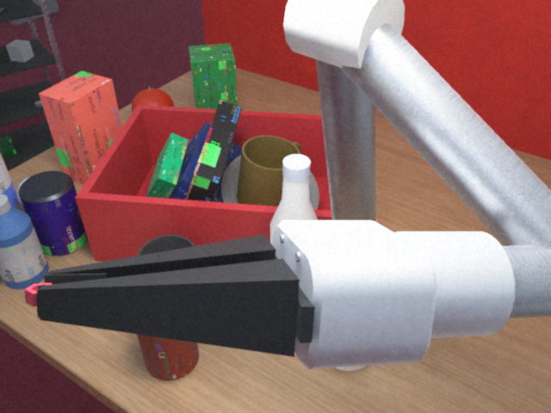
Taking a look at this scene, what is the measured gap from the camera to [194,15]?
357.1 cm

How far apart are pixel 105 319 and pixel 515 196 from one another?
0.239 meters

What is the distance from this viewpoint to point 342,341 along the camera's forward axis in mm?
243

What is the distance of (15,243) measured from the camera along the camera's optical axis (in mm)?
697

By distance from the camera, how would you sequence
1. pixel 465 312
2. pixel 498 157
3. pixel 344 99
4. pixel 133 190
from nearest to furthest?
pixel 465 312 → pixel 498 157 → pixel 344 99 → pixel 133 190

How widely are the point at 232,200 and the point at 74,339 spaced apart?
11.37 inches

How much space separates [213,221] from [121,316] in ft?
1.527

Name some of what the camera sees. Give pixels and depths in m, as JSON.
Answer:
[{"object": "can", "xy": [53, 212], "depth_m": 0.740}]

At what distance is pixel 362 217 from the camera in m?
0.480

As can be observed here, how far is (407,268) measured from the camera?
0.816ft

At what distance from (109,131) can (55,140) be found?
90mm

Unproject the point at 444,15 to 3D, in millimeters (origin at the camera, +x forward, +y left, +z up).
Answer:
(956, -306, 345)

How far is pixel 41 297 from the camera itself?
242mm

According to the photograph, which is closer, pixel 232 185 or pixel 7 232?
pixel 7 232

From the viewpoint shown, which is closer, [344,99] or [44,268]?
[344,99]

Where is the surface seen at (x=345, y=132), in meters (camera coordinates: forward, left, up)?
(0.404, -0.054, 0.056)

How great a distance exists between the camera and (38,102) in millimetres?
2196

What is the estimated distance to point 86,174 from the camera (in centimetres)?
90.8
